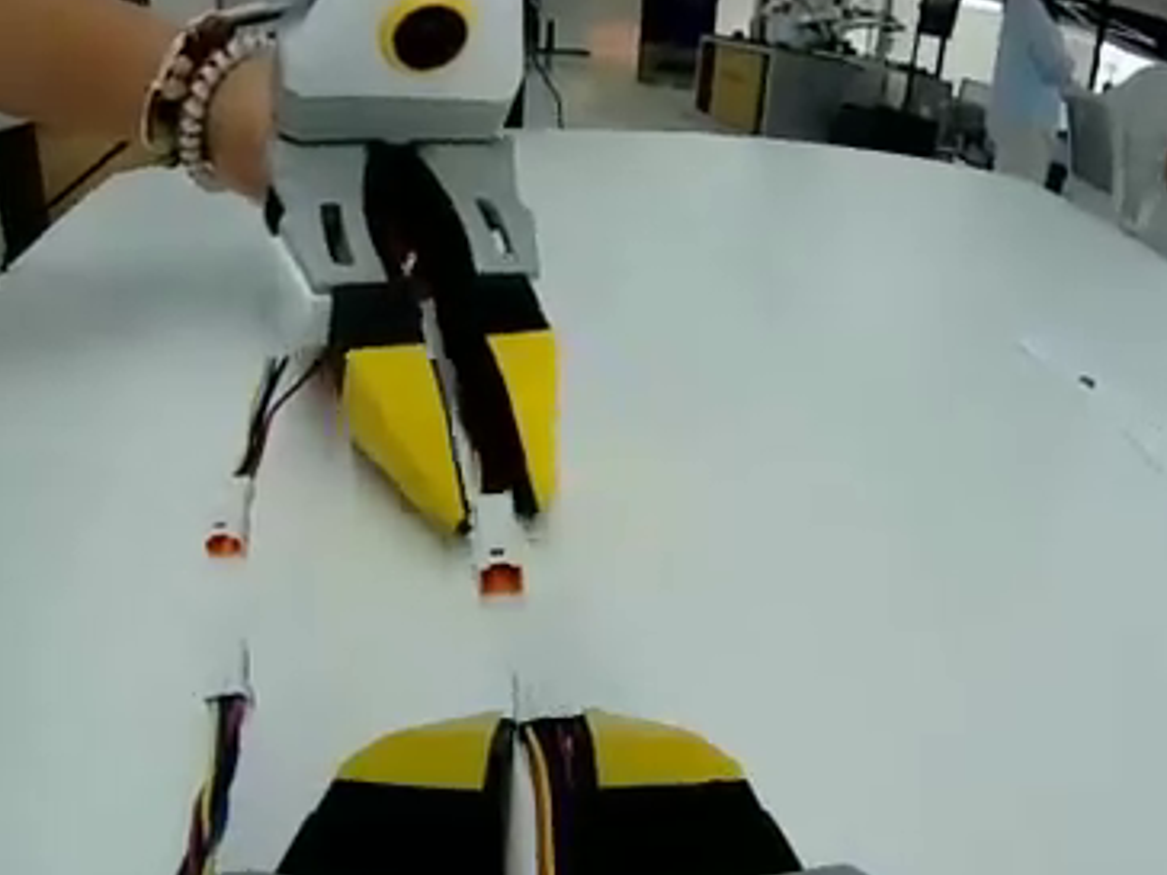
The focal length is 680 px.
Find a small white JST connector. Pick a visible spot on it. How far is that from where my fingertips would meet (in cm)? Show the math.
Where the fingertips would meet: at (584, 696), depth ~ 12.8 cm
Small white JST connector: at (492, 524), depth ~ 16.8 cm
Ahead = object depth - fingertip depth = 16.8 - 12.8 = 4.0 cm
Right of the fingertips ~ -2.0 cm
Down from the fingertips ~ -2.9 cm
Distance = sqrt(ahead**2 + right**2 + down**2) = sqrt(4.0**2 + (-2.0)**2 + (-2.9)**2) = 5.3 cm
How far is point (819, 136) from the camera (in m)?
4.222
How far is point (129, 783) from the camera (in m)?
0.108
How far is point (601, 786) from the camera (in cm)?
8.2
